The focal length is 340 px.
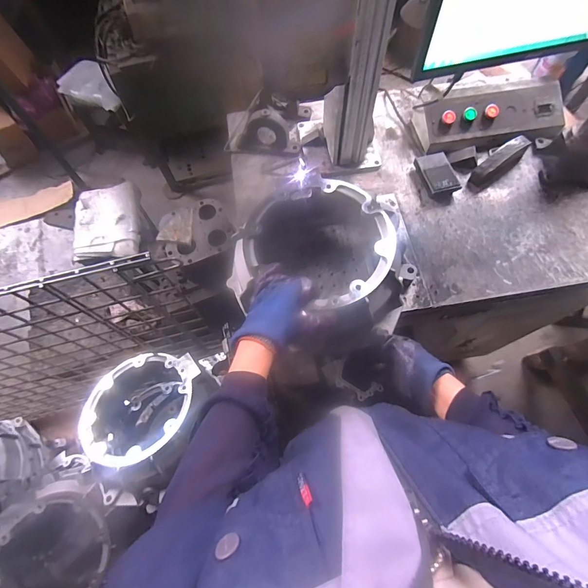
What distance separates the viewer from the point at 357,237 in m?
0.672

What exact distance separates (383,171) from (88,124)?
1.705 metres

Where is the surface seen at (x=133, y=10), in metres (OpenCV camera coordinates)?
(-0.520, -0.917, 1.104)

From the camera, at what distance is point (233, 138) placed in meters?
0.821

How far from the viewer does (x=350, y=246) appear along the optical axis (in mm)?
672

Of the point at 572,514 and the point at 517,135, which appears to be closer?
the point at 572,514

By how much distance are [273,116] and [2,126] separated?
5.060 feet

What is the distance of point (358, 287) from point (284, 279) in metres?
0.114

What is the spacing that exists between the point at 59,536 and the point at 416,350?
0.945 m

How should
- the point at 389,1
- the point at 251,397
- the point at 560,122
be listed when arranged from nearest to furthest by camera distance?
the point at 251,397, the point at 389,1, the point at 560,122

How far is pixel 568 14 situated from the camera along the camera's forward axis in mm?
695

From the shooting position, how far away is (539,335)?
54.77 inches

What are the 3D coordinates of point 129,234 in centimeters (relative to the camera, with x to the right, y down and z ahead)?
(-60.0, -21.7, 124.3)

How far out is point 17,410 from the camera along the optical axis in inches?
40.65

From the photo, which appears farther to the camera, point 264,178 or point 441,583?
point 264,178

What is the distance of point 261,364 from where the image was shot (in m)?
0.420

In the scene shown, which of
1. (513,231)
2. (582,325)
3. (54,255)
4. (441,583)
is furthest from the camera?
(54,255)

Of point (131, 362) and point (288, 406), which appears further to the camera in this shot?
point (288, 406)

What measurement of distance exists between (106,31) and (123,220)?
2.216 feet

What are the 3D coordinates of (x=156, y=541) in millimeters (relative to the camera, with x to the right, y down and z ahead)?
(-115, 208, 287)

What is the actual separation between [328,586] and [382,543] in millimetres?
39

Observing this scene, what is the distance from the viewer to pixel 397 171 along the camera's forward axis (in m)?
0.773

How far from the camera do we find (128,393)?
0.859 metres
